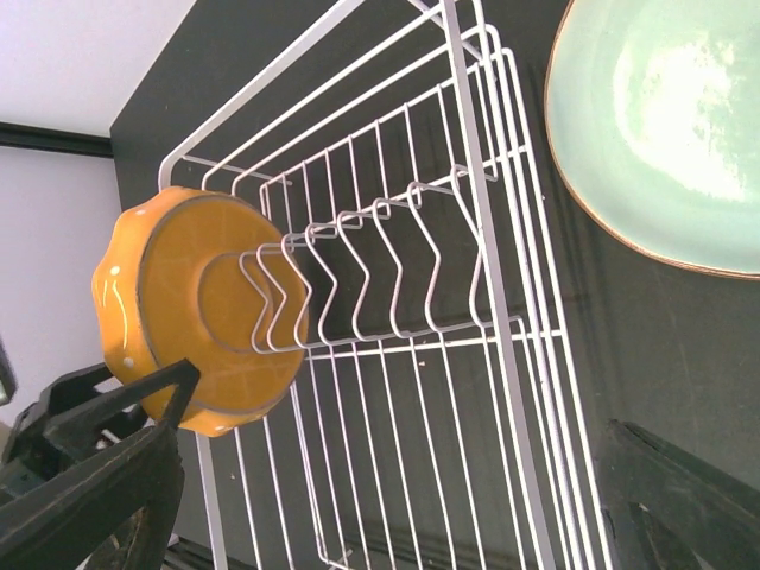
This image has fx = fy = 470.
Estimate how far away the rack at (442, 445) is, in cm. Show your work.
Actual size ≈ 22.6 cm
Edges: (251, 328), (555, 267)
Size in the image = √((555 - 251)² + (328 - 267)²) = 310 px
Distance from the camera = focal length × actual size / size in the image = 470 × 22.6 / 310 = 34.3 cm
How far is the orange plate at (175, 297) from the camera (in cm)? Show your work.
Actual size ≈ 18.2 cm
Edges: (171, 188), (219, 434)
Size in the image = √((219 - 171)² + (434 - 188)²) = 251 px
Distance from the camera = focal length × actual size / size in the image = 470 × 18.2 / 251 = 34.1 cm
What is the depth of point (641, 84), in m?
0.239
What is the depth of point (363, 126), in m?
0.388
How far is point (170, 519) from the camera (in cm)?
9.0
